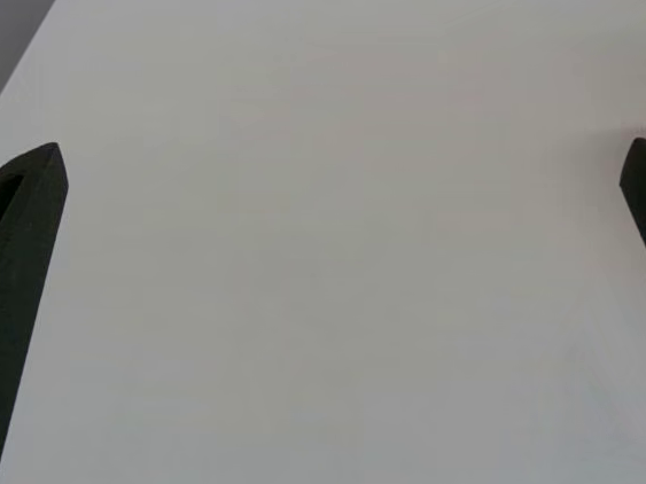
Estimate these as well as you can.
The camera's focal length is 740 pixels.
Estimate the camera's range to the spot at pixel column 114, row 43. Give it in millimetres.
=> Looks like 601 millimetres.
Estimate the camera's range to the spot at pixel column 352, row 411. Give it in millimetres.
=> Looks like 342 millimetres.
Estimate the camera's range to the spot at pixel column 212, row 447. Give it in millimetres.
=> Looks like 330 millimetres.
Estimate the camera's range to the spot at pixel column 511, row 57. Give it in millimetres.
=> Looks like 560 millimetres.
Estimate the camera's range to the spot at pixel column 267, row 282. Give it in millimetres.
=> Looks like 400 millimetres.
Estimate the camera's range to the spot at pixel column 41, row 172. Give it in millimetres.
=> Looks like 110 millimetres.
